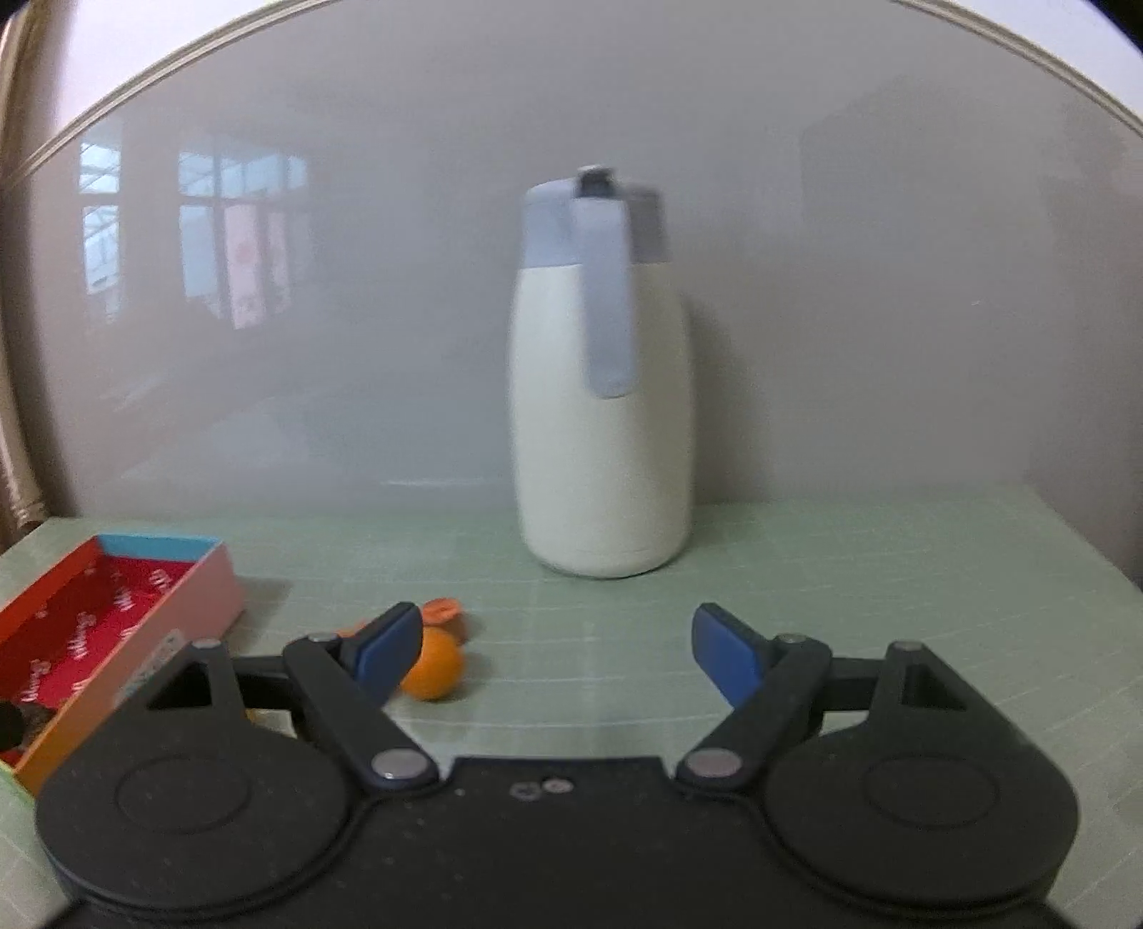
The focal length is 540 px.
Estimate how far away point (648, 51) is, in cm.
33.1
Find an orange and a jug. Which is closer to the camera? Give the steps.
Orange: at (433, 669), depth ≈ 25.1 cm
Jug: at (604, 422), depth ≈ 32.0 cm
Comparison: 25.1 < 32.0
Closer to the camera: orange
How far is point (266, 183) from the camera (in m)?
0.389
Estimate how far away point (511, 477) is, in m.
0.478
